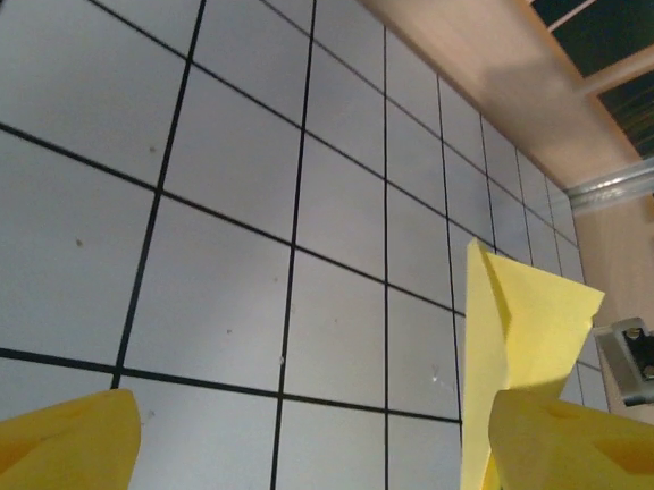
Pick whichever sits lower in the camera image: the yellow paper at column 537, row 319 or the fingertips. The fingertips
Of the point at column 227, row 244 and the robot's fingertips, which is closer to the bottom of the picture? The robot's fingertips
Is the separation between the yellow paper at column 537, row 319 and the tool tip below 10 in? Yep
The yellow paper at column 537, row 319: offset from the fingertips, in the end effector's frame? Right by 4.6 in; down by 2.5 in; forward by 4.9 in
